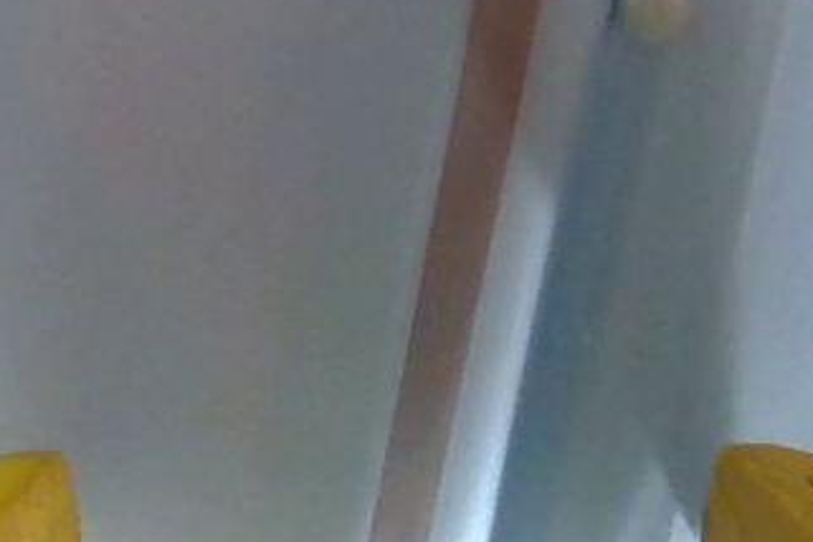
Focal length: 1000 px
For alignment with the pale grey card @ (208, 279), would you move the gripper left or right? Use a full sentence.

Horizontally, the pale grey card @ (208, 279) is offset from the gripper to the left.

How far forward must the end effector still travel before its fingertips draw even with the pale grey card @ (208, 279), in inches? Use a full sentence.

The gripper's remaining advance to be level with the pale grey card @ (208, 279) is 0.7 in.

